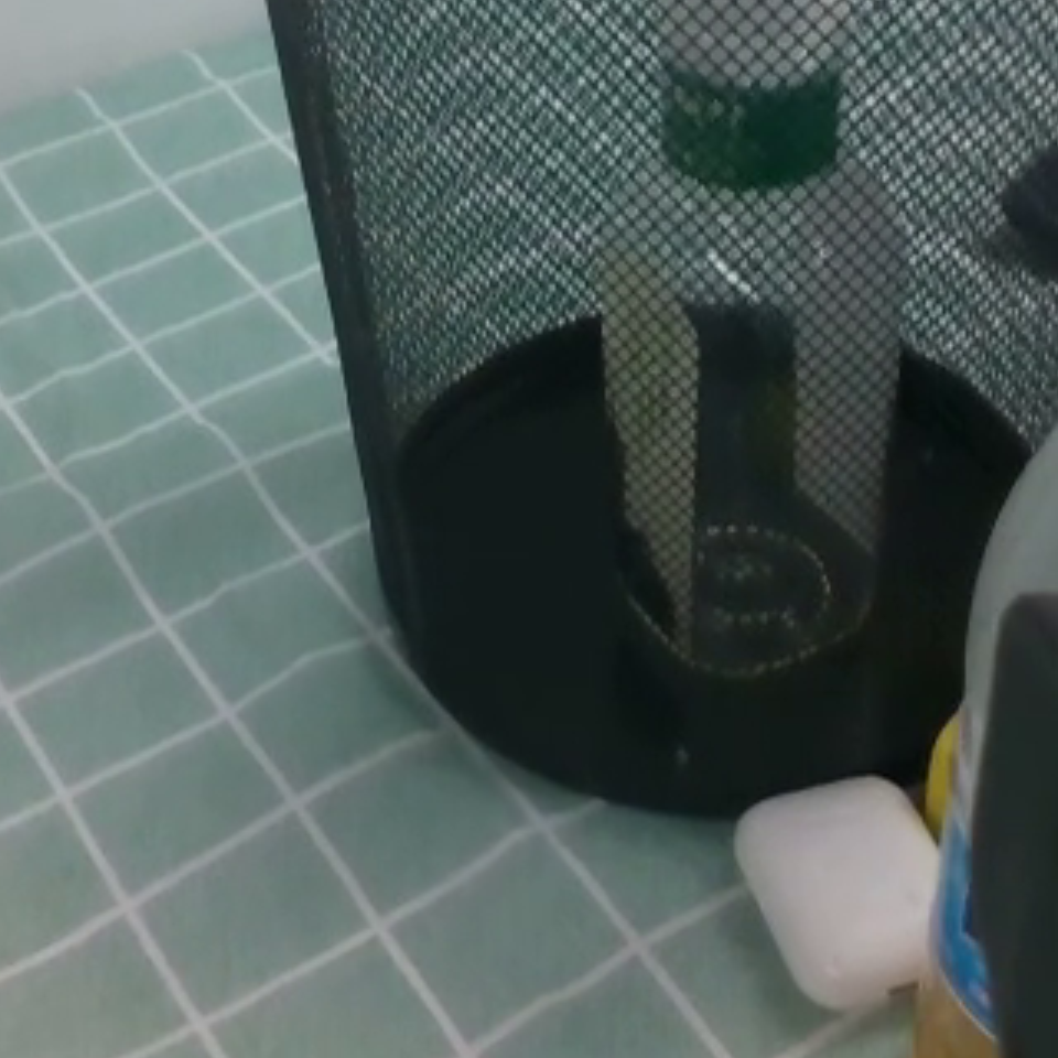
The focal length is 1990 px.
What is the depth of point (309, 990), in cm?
46.2
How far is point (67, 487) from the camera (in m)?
0.602
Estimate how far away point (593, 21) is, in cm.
35.2
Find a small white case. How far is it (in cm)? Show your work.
Position in the image: (834, 857)
Edges: (804, 793), (902, 988)
Size in the image = sqrt((902 - 804)^2 + (988 - 793)^2) = 218 px
Real size: about 4.8 cm
Depth = focal length * real size / size in the image = 1990 * 4.8 / 218 = 43.8 cm
